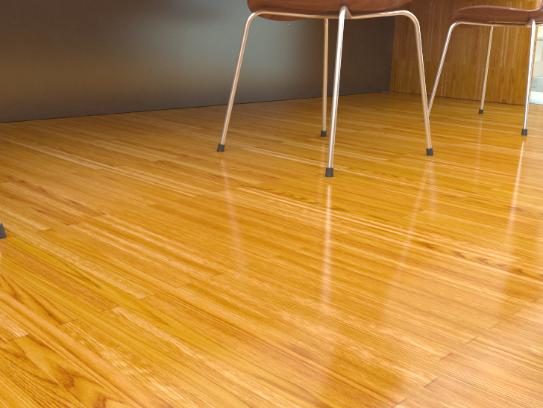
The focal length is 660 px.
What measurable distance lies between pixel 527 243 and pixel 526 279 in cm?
17

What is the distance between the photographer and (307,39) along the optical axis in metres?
2.93

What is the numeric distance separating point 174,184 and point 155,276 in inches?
19.5

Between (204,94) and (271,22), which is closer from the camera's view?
(204,94)

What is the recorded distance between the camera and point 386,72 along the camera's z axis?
3.40 m

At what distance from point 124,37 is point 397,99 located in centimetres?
136

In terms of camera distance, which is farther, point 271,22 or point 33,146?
point 271,22

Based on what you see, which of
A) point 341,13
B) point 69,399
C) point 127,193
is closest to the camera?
point 69,399

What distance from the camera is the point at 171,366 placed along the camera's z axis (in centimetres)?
63

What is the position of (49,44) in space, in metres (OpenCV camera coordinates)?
(-0.71, -0.51, 2.07)

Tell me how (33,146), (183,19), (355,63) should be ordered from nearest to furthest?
(33,146) → (183,19) → (355,63)

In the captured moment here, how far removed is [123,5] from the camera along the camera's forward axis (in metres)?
2.23

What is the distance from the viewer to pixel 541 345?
70 cm

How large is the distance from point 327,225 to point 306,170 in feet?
1.40

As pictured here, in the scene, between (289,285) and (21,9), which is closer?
(289,285)

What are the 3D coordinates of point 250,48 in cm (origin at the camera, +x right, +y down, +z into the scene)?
(-9, -64, 269)

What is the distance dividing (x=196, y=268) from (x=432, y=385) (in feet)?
1.21

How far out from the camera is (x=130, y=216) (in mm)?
1096

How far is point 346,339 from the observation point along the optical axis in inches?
27.3

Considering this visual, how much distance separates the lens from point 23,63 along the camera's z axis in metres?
2.03

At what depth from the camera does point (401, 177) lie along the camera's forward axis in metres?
1.45

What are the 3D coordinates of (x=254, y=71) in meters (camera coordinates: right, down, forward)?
(-0.07, -0.55, 2.73)

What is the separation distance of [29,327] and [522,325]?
0.53 m
